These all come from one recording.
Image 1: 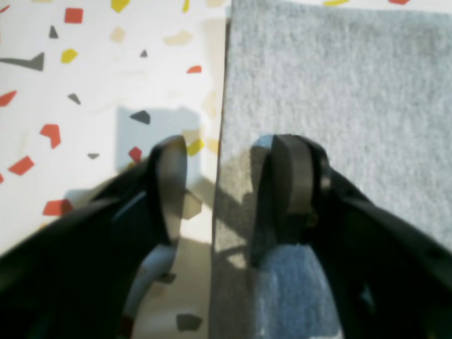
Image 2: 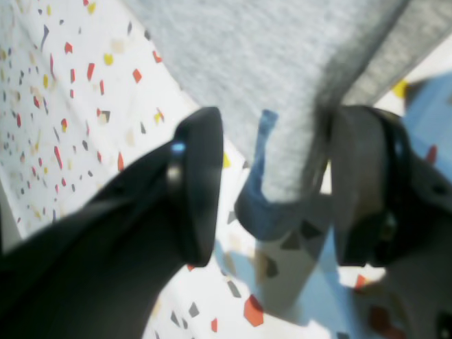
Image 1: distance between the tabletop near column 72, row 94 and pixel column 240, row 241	11 centimeters.
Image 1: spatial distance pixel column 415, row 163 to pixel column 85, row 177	16 centimeters.
